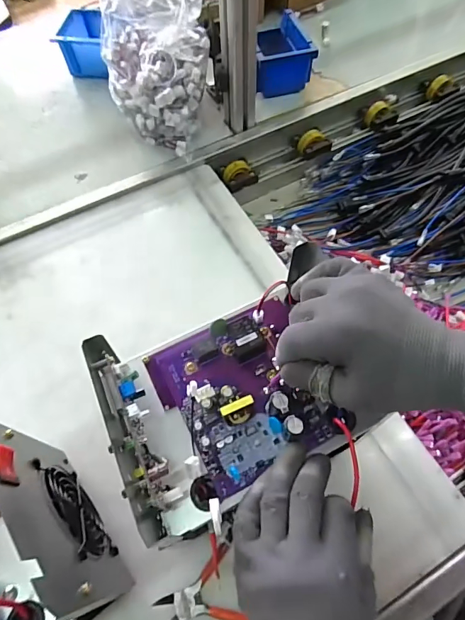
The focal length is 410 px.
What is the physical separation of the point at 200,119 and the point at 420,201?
15.41 inches

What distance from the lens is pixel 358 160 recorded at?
27.86 inches

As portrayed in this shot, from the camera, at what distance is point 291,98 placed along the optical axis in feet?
2.44

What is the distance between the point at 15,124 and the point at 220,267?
460 millimetres

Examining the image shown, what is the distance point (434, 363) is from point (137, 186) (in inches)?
20.92

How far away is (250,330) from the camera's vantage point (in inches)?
13.65

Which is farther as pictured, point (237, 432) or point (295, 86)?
point (295, 86)

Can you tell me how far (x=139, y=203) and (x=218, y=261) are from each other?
162mm

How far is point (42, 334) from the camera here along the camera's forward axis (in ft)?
1.71

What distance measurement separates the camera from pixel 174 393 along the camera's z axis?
342 mm

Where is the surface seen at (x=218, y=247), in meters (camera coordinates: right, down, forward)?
(-0.020, -0.089, 0.591)

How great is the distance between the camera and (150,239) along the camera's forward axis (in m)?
0.60

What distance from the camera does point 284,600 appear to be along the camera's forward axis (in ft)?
0.82

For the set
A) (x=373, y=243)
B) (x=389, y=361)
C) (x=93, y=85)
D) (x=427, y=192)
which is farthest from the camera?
(x=93, y=85)

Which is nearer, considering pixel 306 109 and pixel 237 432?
pixel 237 432

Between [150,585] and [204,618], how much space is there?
0.187ft

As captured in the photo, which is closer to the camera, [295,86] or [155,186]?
[155,186]

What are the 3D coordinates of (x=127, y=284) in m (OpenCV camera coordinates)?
(-0.143, -0.035, 0.565)

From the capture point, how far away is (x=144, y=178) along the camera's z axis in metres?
0.65

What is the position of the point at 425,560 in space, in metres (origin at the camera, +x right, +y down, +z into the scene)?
(0.185, 0.240, 0.397)

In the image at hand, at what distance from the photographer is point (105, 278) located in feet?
1.86

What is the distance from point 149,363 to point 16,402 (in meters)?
0.23

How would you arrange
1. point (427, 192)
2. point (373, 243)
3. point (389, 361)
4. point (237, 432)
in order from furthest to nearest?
point (427, 192) > point (373, 243) > point (237, 432) > point (389, 361)
